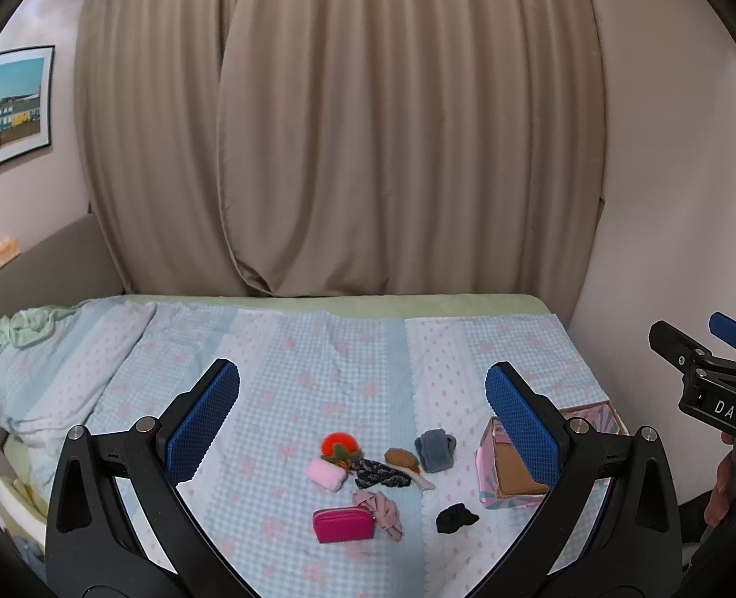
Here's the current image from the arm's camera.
Of the surface at <451, 439> and the pink scrunchie at <382, 507>, is the latter farther from the camera? Reply YES or NO.
Answer: NO
Of the rolled grey sock at <435, 450> and the checked blue bedspread at <345, 359>, is the latter farther from the camera? Reply YES or NO.
Answer: YES
Of the orange pompom at <336, 445> and the surface at <253, 211>, is the latter farther from the camera? Reply YES or NO.
Answer: YES
Of the magenta pouch at <343, 524> and the pale pink block at <323, 474>, is the latter farther from the camera? Reply YES or NO.
Answer: YES
Of the surface at <410, 135> and the surface at <133, 263>, is the latter farther from the camera? Reply YES or NO.
Answer: YES
Of the black scrunchie at <455, 517> and the surface at <593, 319>, is the latter farther from the camera? Reply YES or NO.
Answer: YES
depth of the surface at <302, 258>
No need to be exact.
Answer: 102 centimeters from the camera.
